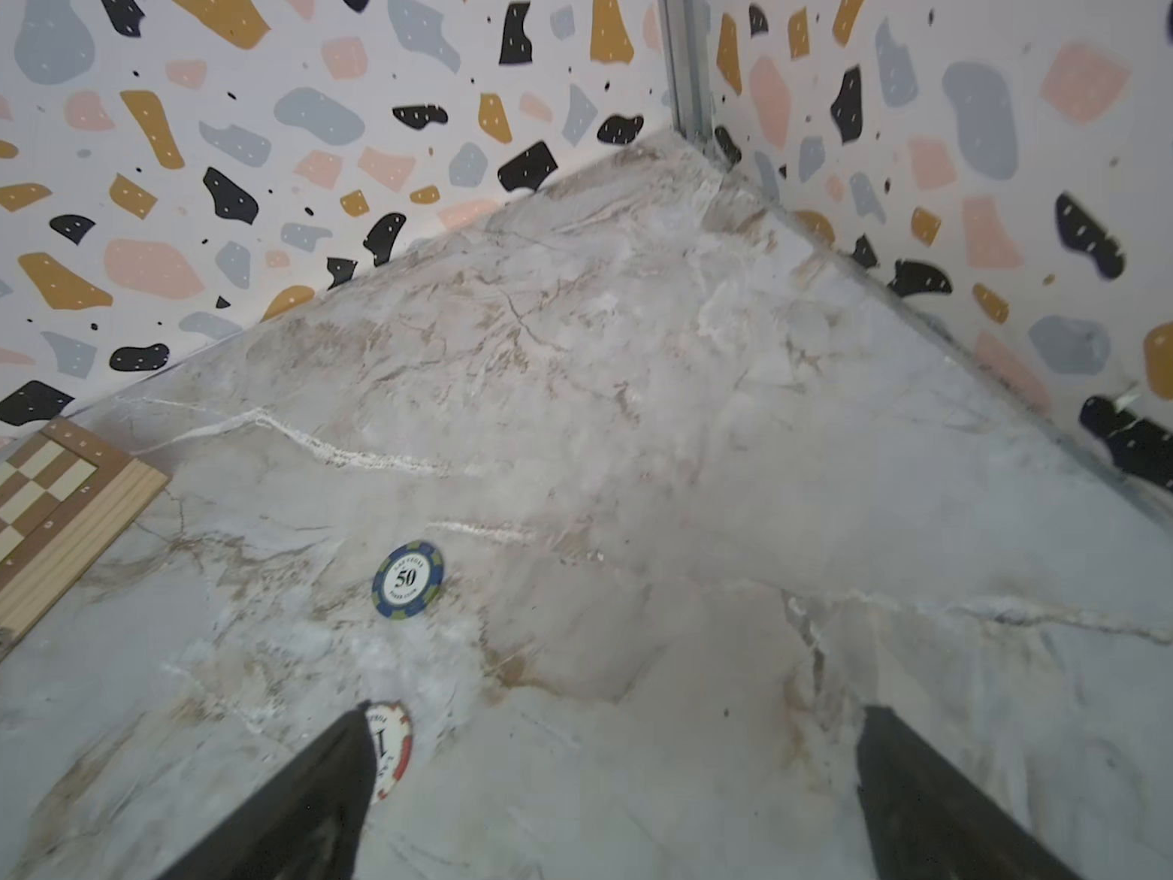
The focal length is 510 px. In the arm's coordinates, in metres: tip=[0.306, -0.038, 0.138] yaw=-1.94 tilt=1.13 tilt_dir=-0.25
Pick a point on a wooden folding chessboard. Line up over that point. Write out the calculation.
Wooden folding chessboard: pixel (84, 480)
Spot straight below the gripper: (699, 800)
Error right in the image: about -0.385 m
Error up in the image: about 0.166 m
Image right, in the arm's axes = (cos(yaw), sin(yaw)) = (cos(-1.94), sin(-1.94)) = (-0.361, -0.933)
Image up, in the arm's axes = (-sin(yaw), cos(yaw)) = (0.933, -0.361)
Move = error right * image right + error up * image up = -0.385 * (-0.361, -0.933) + 0.166 * (0.933, -0.361) = (0.294, 0.299) m
Target = tip + move = (0.306, -0.038) + (0.294, 0.299) = (0.600, 0.261) m
Distance to move = sqrt(0.294^2 + 0.299^2) = 0.419 m
Already lined up (within 0.02 m)? 0.419 >= 0.02, so no
